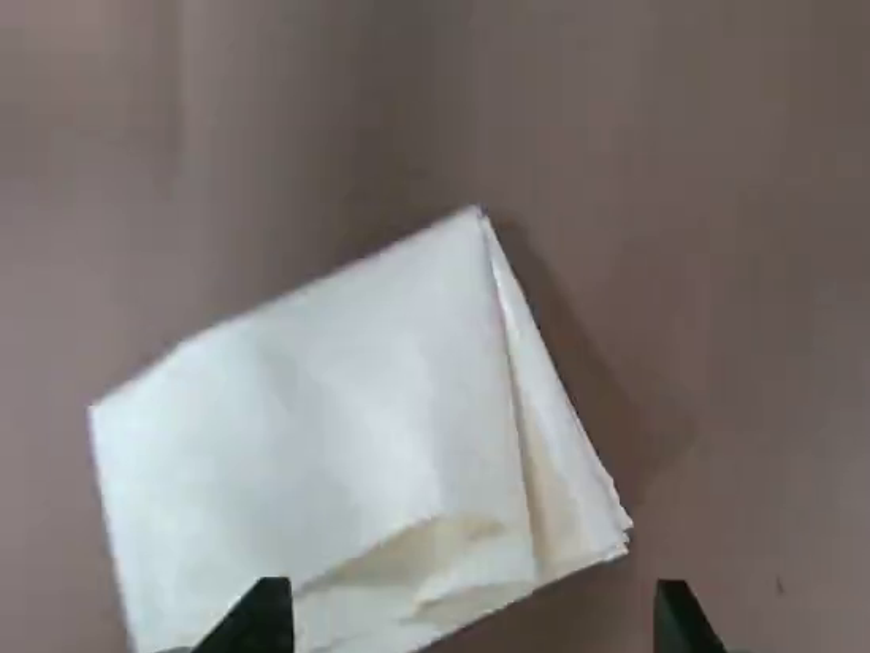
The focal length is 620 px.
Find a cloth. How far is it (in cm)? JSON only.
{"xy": [349, 460], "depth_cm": 29.6}
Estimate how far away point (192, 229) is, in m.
0.329
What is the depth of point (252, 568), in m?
0.303
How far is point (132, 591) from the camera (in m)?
0.317
